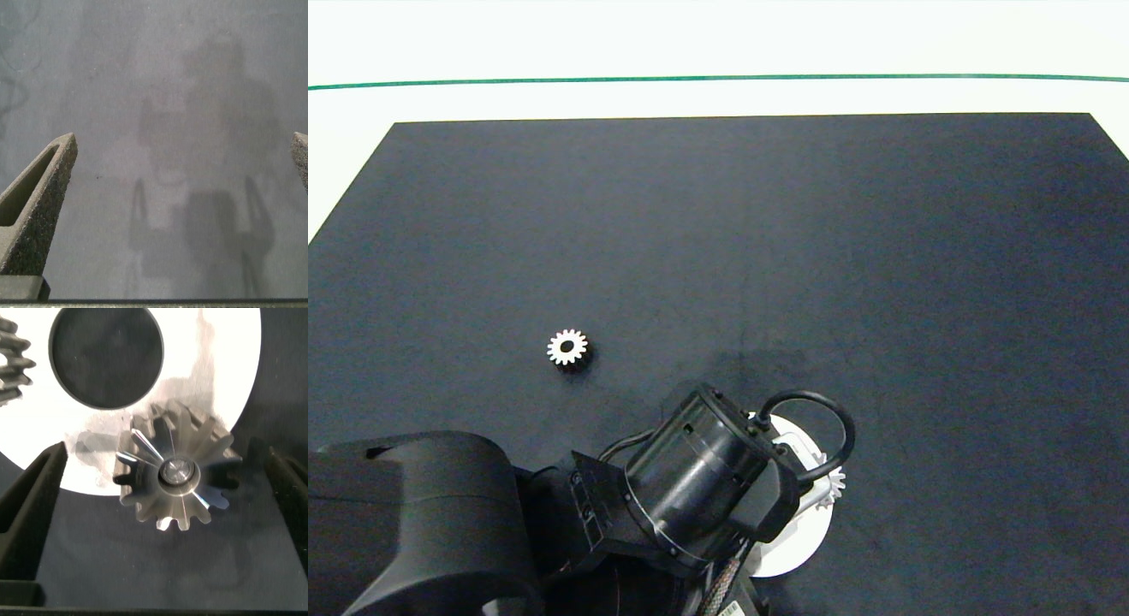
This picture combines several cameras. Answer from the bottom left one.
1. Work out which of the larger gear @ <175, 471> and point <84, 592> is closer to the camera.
the larger gear @ <175, 471>
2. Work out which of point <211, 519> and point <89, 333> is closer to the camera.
point <89, 333>
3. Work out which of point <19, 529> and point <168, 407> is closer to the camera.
point <19, 529>
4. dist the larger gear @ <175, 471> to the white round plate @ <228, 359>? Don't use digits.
fifty-seven millimetres
